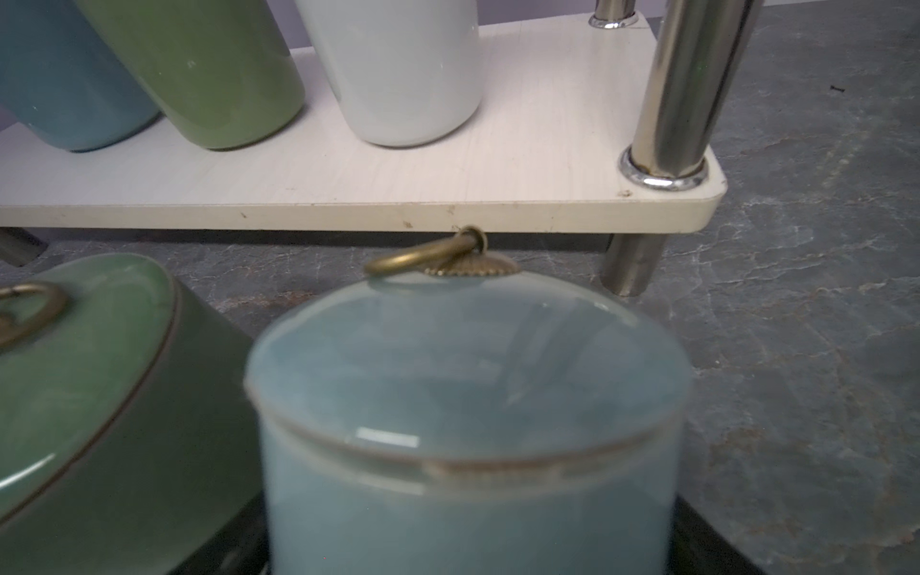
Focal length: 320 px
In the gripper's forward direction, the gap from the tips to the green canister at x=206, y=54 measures 11.7 centimetres.
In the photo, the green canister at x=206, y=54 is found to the left of the gripper.
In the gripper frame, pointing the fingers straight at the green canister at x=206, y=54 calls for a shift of 12.3 centimetres left and 10.9 centimetres up.
